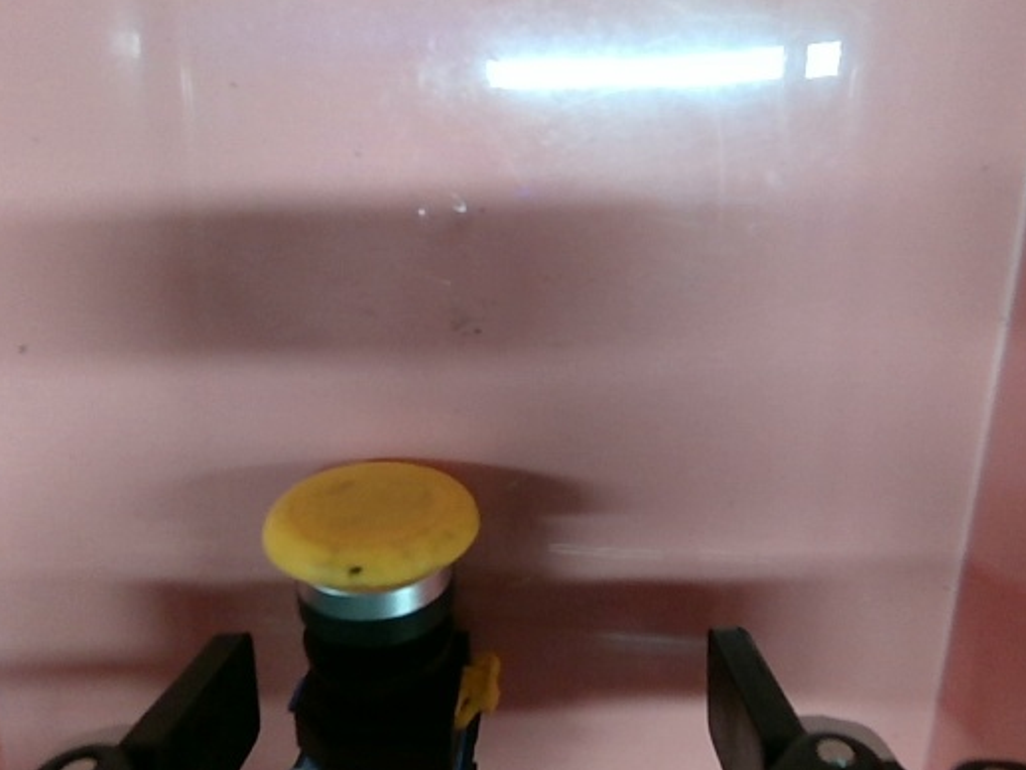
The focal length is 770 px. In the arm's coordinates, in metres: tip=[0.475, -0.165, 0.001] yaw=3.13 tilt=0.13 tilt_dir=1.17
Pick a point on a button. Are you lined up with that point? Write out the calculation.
Button: at (372, 659)
Spot straight below the gripper: (484, 653)
Offset right in the image ≈ -0.019 m
Offset up in the image ≈ 0.012 m
Image right, in the arm's axes = (cos(yaw), sin(yaw)) = (cos(3.13), sin(3.13)) = (-1.000, 0.012)
Image up, in the arm's axes = (-sin(yaw), cos(yaw)) = (-0.012, -1.000)
Move = offset right * image right + offset up * image up = -0.019 * (-1.000, 0.012) + 0.012 * (-0.012, -1.000) = (0.019, -0.012) m
Target = tip + move = (0.475, -0.165) + (0.019, -0.012) = (0.494, -0.177) m
Distance to move = sqrt(0.019^2 + (-0.012)^2) = 0.022 m
Lined up (within 0.02 m)? 0.022 >= 0.02, so no
